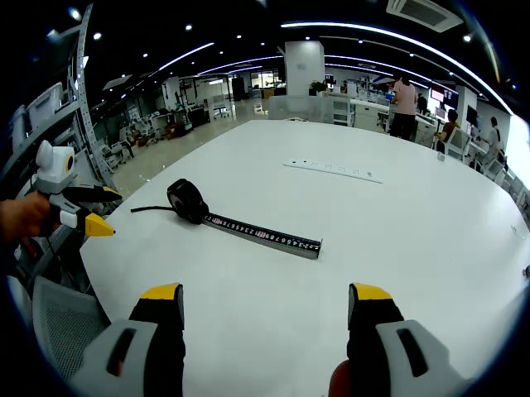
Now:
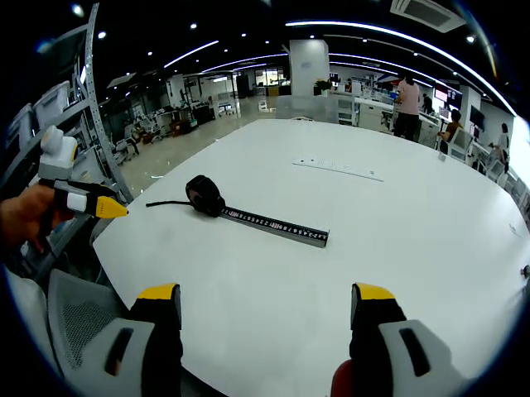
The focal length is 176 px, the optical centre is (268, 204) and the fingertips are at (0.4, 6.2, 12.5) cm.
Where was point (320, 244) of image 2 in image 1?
[311, 255]
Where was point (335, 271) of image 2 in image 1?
[330, 282]
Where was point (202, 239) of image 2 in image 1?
[185, 247]
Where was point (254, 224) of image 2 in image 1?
[239, 233]
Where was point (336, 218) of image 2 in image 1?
[330, 225]
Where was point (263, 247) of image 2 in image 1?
[251, 258]
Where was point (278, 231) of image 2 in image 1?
[265, 240]
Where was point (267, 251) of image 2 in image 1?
[252, 263]
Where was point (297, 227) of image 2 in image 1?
[286, 236]
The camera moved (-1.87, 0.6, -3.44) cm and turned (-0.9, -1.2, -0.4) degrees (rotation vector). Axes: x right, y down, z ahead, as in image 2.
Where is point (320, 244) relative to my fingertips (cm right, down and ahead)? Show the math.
In image 1: (311, 255)
Lens distortion: small
Without the rotation = (311, 255) rotated by (0.9, 1.2, 0.4) degrees = (314, 253)
Shift in y = 253 - 244 = 9 px, too small to triangulate
Depth by eye ≈ 29.4 cm
Right of the camera ≈ 9.1 cm
Down from the camera ≈ 7.1 cm
From the fingertips = (right, down, depth) - fingertips = (9.1, 7.1, 29.4) - (0.4, 6.2, 12.5) = (8.7, 0.9, 16.9) cm
Between the fingers? no
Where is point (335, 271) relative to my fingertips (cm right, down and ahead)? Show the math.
In image 1: (330, 282)
Lens distortion: too large to triangulate
Depth by eye ≈ 25.6 cm
Right of the camera ≈ 11.0 cm
Down from the camera ≈ 10.9 cm
From the fingertips = (right, down, depth) - fingertips = (11.0, 10.9, 25.6) - (0.4, 6.2, 12.5) = (10.6, 4.7, 13.1) cm
Between the fingers? no
